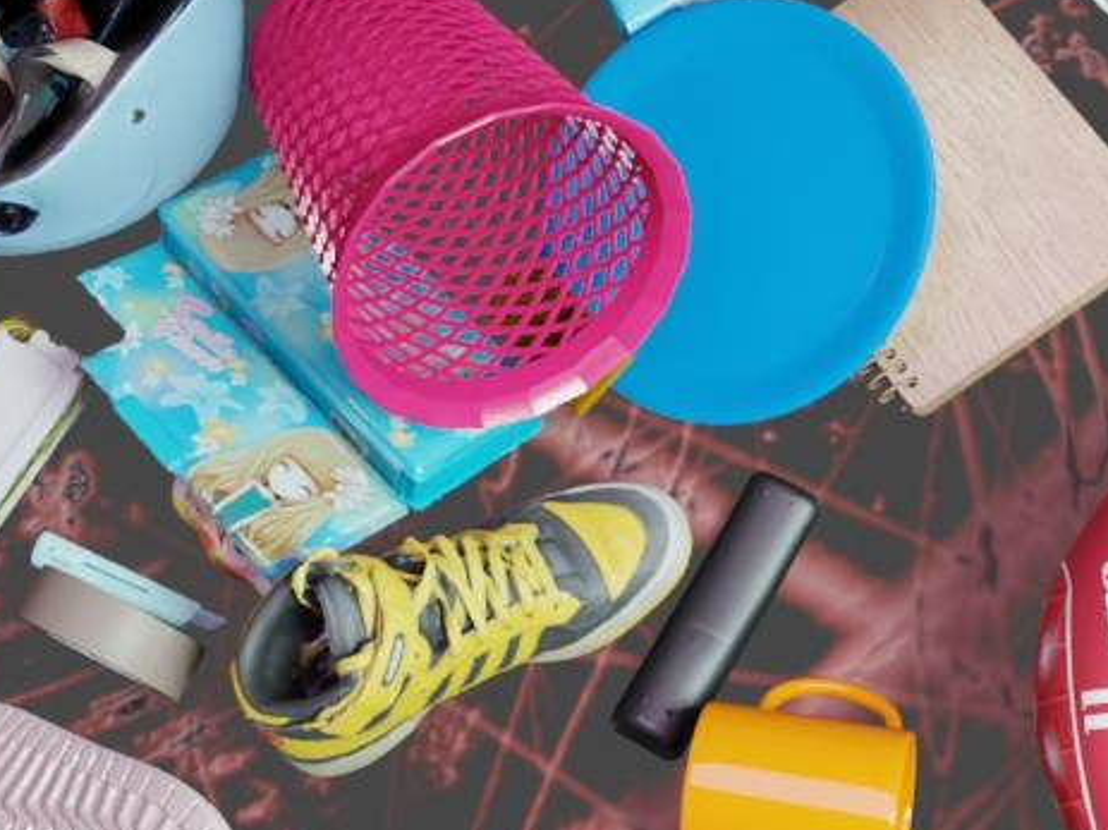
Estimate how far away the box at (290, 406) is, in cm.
115.0
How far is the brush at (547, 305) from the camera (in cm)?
116.8
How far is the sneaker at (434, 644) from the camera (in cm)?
106.7
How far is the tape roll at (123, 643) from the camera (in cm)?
111.5
